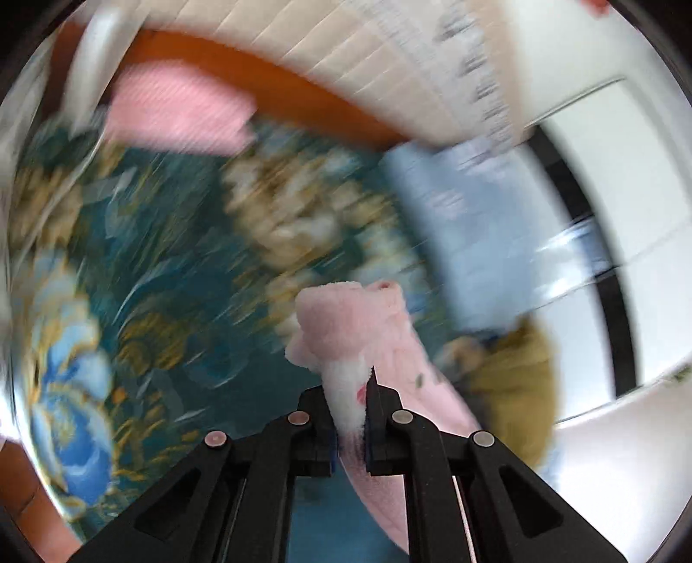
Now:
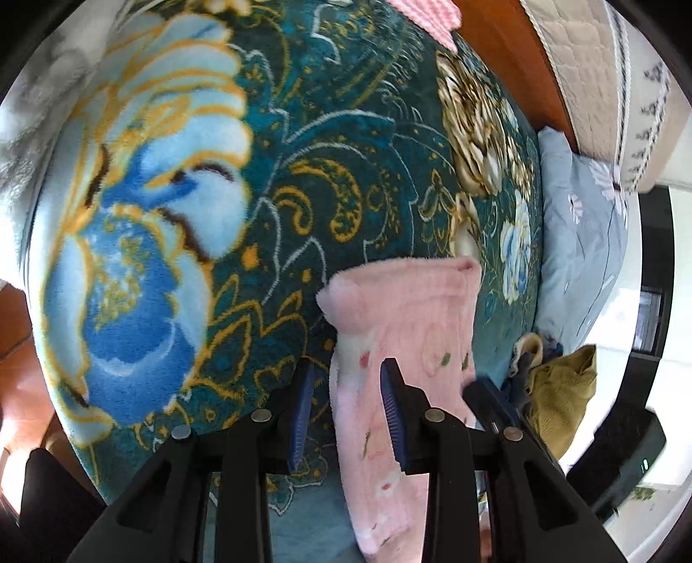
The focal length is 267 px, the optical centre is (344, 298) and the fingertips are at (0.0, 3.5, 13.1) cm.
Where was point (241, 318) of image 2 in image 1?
[128, 430]
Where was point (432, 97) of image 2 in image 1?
[219, 216]
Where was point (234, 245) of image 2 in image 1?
[109, 390]
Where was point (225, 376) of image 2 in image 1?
[133, 466]
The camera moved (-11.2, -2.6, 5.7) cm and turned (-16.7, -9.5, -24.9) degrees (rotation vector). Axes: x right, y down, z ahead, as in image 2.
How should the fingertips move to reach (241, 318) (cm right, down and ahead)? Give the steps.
In image 1: (128, 430)
Lens distortion: too large to triangulate
Depth by eye ≈ 12.0 cm
Right of the camera ≈ -4.9 cm
Down from the camera ≈ 1.0 cm
Offset = (right, down, depth) - fingertips = (-4.9, 1.0, 12.0) - (0.0, 3.5, 13.1) = (-4.9, -2.5, -1.1) cm
Would the fingertips close on that exact spot? no
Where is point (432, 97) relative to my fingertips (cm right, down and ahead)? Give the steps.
In image 1: (219, 216)
Lens distortion: too large to triangulate
Depth by eye ≈ 19.4 cm
Right of the camera ≈ 8.6 cm
Down from the camera ≈ -19.5 cm
Offset = (right, down, depth) - fingertips = (8.6, -19.5, 19.4) - (0.0, 3.5, 13.1) = (8.6, -23.0, 6.3) cm
Would the fingertips close on that exact spot? no
